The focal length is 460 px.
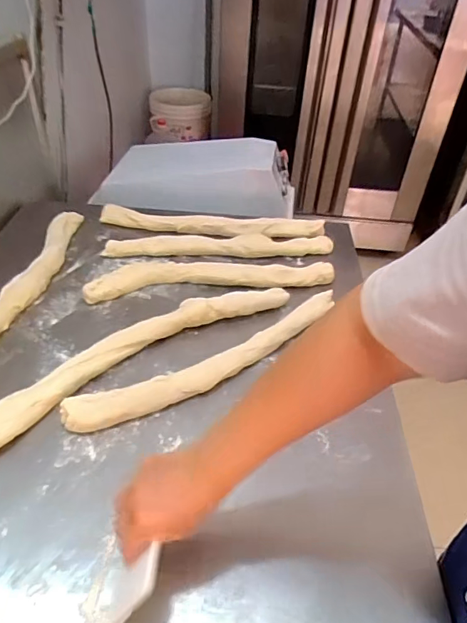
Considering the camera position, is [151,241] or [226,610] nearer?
[226,610]

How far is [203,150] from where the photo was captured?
128.3 cm

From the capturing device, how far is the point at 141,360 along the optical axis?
74.5cm

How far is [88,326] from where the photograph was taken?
81.1cm

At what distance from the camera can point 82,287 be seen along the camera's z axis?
0.86 metres

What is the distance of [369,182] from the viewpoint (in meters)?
2.19

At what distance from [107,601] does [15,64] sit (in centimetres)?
115.5

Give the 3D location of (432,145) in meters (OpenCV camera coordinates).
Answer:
(0.870, -0.723, 2.002)

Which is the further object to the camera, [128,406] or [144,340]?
[144,340]

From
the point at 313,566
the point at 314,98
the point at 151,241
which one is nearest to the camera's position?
the point at 313,566

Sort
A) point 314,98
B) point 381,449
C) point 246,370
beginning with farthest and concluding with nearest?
point 314,98, point 246,370, point 381,449

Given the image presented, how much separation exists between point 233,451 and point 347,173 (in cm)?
196.8

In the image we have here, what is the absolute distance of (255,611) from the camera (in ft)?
1.58

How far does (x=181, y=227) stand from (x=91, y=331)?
0.35m

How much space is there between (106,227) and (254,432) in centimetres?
75.3

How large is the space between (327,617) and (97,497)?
11.61 inches

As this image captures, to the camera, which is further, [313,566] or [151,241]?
[151,241]

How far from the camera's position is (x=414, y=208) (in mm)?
2246

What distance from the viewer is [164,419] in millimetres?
658

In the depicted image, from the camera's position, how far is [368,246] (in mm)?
2425

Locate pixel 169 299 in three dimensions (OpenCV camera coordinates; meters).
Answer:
(-0.122, -0.022, 0.883)

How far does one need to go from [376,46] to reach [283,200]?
1004 mm

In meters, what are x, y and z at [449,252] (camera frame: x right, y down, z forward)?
(0.141, -0.038, 0.299)
